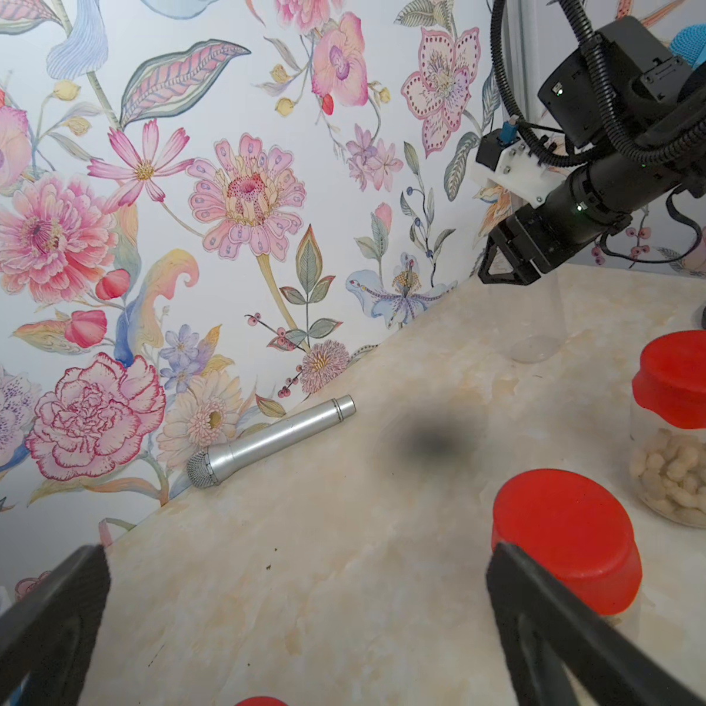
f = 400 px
**Question:** Which way must you shift to be aligned with the red lid at (558, 513): left or right?
**Answer:** right

**Question:** If the gripper were to line up with the silver microphone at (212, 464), would it shift left or right?
**Answer:** left

**Question:** Along the approach axis, how far is the red lid at (558, 513) ahead of the jaws?
**Answer:** 9.1 cm

**Question:** Report the distance the silver microphone lies ahead of the fingertips along the gripper's heading.
**Answer:** 32.4 cm

